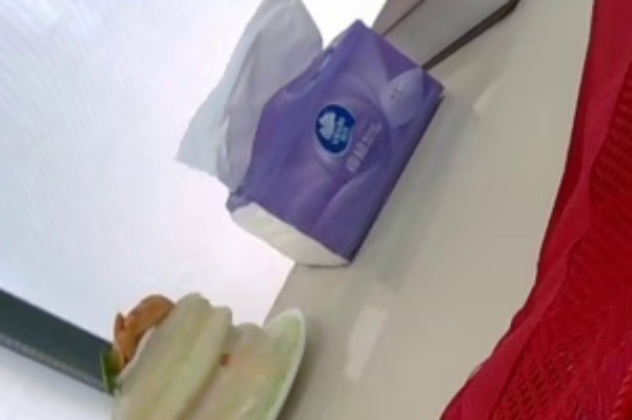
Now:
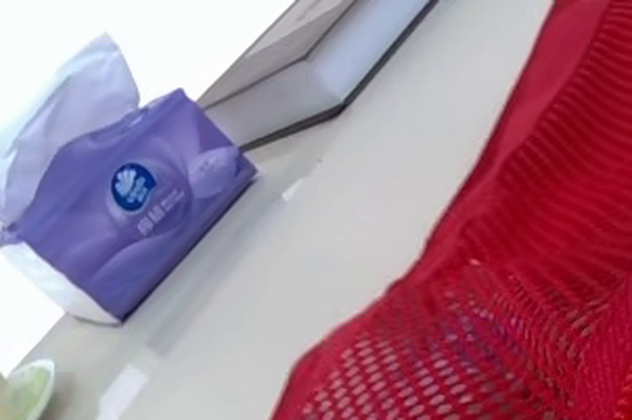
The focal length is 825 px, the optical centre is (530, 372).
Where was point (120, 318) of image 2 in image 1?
[348, 257]
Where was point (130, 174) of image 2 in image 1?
[331, 116]
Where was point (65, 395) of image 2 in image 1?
[317, 339]
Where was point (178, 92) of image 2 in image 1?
[357, 24]
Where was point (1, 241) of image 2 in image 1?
[231, 206]
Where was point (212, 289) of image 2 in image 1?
[428, 214]
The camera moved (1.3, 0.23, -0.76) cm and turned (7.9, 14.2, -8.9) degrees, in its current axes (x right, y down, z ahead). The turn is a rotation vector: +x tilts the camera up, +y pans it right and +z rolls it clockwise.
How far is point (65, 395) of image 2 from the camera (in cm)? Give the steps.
Match in image 1: (317, 339)
Lens distortion: too large to triangulate
Depth by eye: about 40.2 cm
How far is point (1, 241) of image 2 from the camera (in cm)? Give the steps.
Match in image 1: (231, 206)
Lens distortion: too large to triangulate
Depth by eye: about 43.6 cm
